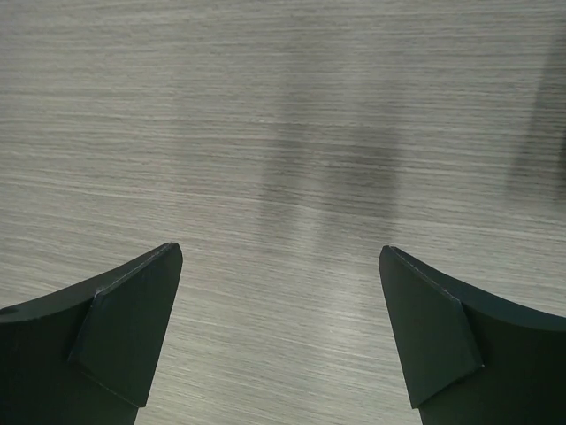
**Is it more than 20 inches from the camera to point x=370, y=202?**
no

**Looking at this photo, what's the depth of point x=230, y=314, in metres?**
0.26 metres

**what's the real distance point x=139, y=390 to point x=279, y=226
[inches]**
6 inches

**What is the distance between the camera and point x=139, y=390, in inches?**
4 inches

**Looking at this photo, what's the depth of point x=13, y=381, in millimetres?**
61 millimetres

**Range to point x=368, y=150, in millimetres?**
224 millimetres

